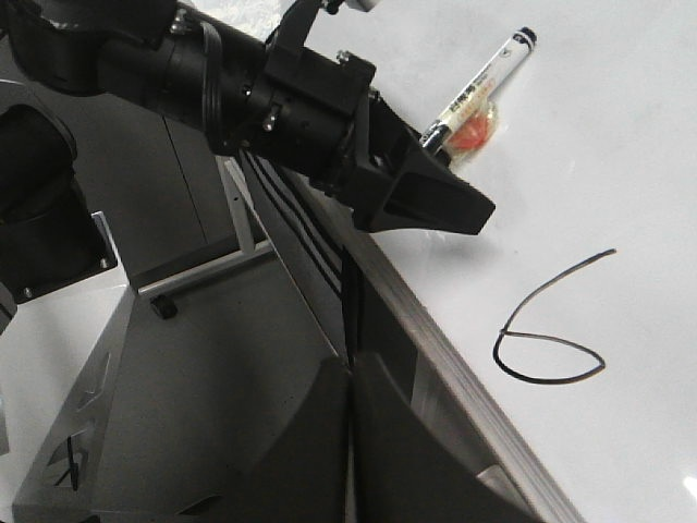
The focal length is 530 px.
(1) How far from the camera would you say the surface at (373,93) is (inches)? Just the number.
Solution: 11.5
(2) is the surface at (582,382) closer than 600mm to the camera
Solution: Yes
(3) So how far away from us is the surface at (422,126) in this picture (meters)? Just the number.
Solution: 0.393
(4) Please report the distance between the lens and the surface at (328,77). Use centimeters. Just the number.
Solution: 27.2
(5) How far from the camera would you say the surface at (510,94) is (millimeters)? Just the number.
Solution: 355
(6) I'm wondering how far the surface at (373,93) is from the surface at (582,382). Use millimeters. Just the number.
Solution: 193
